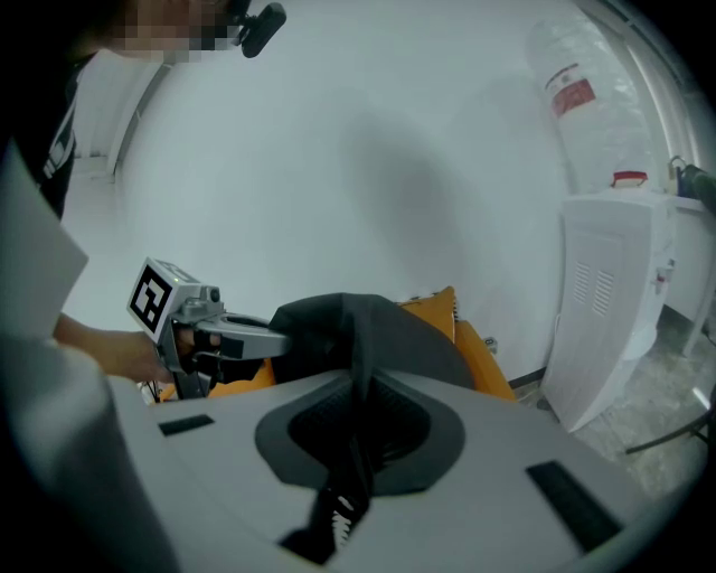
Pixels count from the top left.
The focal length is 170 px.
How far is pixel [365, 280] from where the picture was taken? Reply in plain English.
Roughly 52.9 centimetres from the viewpoint.
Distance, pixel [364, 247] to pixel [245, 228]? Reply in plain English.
Best guess: 45.8 centimetres.
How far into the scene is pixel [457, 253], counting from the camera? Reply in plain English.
Roughly 44.7 centimetres from the viewpoint.
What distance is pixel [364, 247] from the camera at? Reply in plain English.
About 49.4 centimetres from the camera.
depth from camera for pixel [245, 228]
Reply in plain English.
It's about 54.4 centimetres away.
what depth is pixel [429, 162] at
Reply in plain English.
37.8 centimetres or so.
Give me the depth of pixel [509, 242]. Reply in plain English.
Close to 40.0 centimetres.
